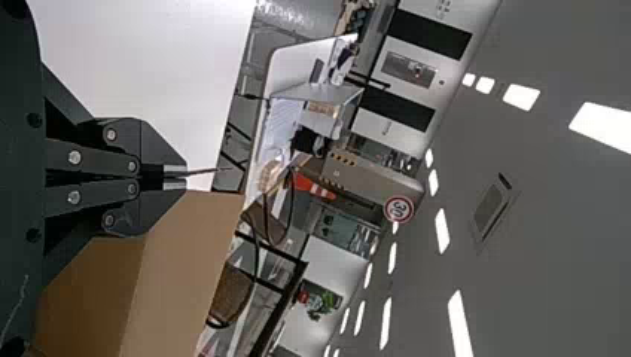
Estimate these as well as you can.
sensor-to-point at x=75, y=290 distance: 9.7 inches.
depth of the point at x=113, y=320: 9.7 inches.
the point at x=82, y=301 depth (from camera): 9.7 inches.
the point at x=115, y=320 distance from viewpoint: 9.7 inches.
